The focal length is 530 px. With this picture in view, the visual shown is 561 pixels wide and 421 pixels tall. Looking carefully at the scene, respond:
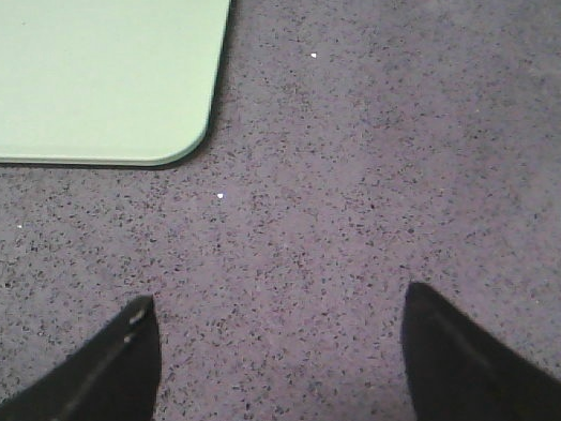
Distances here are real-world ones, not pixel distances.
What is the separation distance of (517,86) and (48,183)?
0.323 meters

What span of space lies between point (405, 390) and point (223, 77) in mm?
247

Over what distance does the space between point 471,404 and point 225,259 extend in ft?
0.753

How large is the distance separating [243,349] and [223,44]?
0.799 feet

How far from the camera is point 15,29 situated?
16.59 inches

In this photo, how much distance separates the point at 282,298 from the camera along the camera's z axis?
11.35 inches

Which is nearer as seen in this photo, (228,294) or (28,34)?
(228,294)

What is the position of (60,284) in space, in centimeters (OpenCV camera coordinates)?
(-12.3, 4.1, 29.9)

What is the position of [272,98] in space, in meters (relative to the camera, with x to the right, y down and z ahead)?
(-0.006, -0.080, 0.373)

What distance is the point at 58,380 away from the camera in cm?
8.1

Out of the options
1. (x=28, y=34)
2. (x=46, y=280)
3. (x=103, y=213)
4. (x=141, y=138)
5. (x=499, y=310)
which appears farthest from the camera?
(x=28, y=34)

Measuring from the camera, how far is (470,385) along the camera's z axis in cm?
8.1

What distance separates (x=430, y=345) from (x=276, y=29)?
36.1 cm

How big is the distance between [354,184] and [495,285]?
97 millimetres

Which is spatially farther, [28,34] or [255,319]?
[28,34]

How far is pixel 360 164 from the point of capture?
336 millimetres

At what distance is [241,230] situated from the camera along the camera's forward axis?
0.313m

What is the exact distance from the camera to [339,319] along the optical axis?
280 millimetres

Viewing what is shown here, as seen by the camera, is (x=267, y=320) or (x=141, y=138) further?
(x=141, y=138)

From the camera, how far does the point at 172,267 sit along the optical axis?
302 mm

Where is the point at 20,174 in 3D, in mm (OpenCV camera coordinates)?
(-169, -24, 344)

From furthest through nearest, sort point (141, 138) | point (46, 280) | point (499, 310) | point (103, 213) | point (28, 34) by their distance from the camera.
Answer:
point (28, 34) → point (141, 138) → point (103, 213) → point (46, 280) → point (499, 310)

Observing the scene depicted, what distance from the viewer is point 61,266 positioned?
1.001 ft
